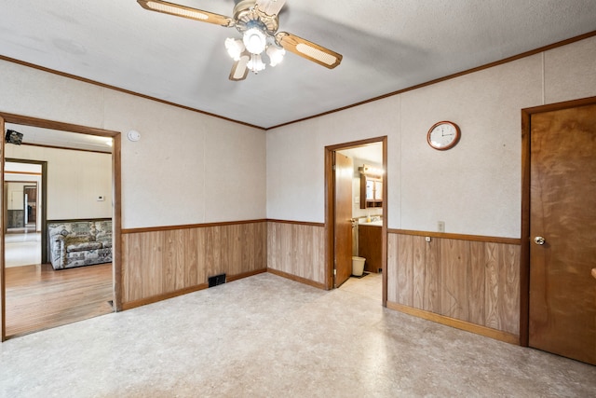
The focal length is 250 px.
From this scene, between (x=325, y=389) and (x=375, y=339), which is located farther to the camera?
(x=375, y=339)

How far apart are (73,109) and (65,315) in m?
2.30

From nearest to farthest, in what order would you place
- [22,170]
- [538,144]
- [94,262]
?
1. [538,144]
2. [94,262]
3. [22,170]

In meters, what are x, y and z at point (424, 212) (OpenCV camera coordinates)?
(1.43, 0.16, 2.87)

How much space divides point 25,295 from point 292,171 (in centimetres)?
415

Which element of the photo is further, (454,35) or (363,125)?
(363,125)

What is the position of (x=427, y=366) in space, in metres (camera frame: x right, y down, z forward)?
(1.03, 1.33, 2.01)

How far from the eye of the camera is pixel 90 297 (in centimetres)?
342

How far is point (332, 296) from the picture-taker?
11.4ft

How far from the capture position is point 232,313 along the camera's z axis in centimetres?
295

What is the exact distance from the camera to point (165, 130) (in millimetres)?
3410

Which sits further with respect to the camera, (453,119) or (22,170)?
(22,170)

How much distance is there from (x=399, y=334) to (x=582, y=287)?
151cm

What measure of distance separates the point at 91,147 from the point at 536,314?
7853mm

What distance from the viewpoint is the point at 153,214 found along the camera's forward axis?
3.30 meters

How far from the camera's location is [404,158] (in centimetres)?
301

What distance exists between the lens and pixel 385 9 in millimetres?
1743

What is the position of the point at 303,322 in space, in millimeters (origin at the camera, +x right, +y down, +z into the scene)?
(55, 1335, 2730)

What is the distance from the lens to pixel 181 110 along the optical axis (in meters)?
3.55

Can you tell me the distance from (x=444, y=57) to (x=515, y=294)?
227 centimetres

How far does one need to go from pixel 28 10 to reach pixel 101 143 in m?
3.99

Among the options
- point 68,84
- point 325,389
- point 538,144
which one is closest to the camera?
point 325,389

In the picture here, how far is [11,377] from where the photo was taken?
1.88 metres
